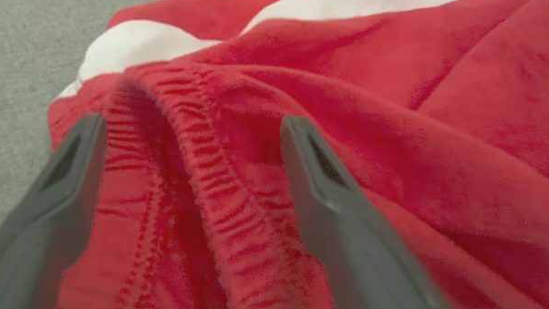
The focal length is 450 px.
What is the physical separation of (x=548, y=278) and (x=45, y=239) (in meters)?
0.116

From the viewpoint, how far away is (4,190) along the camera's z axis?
0.128 m

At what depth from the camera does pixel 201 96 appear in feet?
0.354

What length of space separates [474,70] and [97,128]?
117 millimetres

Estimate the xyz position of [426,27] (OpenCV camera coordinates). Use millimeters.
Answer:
(54, -46, 170)

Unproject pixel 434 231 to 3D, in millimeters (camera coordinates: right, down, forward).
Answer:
(37, 18, 119)

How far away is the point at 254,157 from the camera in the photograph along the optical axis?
0.117 metres

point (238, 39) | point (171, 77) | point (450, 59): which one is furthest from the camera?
point (450, 59)

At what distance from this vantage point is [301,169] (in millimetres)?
94

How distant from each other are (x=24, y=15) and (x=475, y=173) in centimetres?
17.7

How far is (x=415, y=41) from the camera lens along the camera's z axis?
0.543ft

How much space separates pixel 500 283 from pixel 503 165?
0.091 ft

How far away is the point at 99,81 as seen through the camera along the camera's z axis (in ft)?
0.391

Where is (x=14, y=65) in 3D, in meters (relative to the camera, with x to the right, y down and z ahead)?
(-0.101, -0.034, 0.156)

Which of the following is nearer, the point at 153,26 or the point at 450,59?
the point at 153,26

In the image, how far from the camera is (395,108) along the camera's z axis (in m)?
0.121

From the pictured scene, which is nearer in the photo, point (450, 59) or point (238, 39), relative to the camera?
point (238, 39)

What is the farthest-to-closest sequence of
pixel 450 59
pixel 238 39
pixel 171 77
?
1. pixel 450 59
2. pixel 238 39
3. pixel 171 77

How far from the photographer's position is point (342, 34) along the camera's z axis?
15.7 centimetres

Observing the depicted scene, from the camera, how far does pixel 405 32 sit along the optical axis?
0.167 meters

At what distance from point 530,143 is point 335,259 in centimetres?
8.7

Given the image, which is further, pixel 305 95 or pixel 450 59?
pixel 450 59

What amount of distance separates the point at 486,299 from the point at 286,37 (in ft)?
0.283
